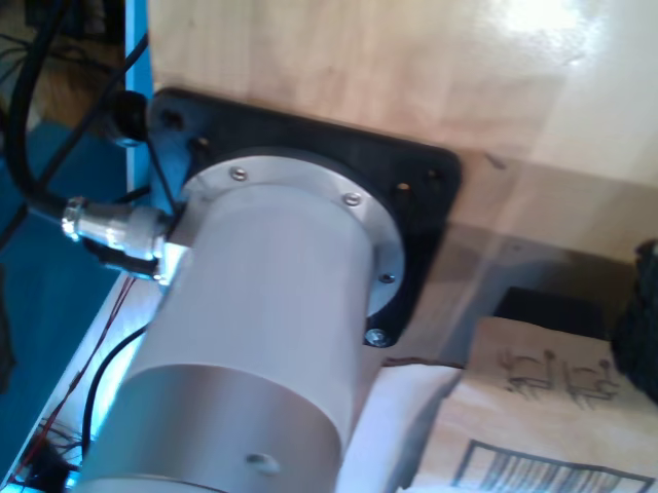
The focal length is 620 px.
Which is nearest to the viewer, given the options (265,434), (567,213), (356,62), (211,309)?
(265,434)

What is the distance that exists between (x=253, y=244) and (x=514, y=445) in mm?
132

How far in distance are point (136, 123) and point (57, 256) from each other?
90.1cm

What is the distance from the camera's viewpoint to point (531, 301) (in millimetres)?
296

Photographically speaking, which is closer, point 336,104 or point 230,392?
point 230,392

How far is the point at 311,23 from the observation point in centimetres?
25.0

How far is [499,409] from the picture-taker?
0.243 meters

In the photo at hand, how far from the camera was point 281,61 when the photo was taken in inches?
10.38

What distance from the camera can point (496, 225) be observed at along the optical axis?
30.7 cm

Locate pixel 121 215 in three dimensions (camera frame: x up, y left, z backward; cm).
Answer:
(1.7, 9.6, -29.6)

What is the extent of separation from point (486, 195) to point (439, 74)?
0.219 feet

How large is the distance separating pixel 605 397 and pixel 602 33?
13.7 centimetres

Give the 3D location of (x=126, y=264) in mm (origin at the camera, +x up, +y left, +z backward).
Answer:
(-7, 99, -313)

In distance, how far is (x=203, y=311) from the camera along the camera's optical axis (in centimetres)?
23.4

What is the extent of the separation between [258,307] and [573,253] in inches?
6.57

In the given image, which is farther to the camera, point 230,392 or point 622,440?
point 622,440

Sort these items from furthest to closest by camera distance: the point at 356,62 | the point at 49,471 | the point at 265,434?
1. the point at 49,471
2. the point at 356,62
3. the point at 265,434

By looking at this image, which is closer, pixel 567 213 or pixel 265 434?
pixel 265 434

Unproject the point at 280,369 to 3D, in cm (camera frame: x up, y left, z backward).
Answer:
(-4.2, 1.6, -22.0)

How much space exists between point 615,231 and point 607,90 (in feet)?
0.251

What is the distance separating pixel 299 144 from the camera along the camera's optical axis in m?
0.284

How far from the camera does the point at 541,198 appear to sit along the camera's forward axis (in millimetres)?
291

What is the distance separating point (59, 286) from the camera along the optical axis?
1082mm
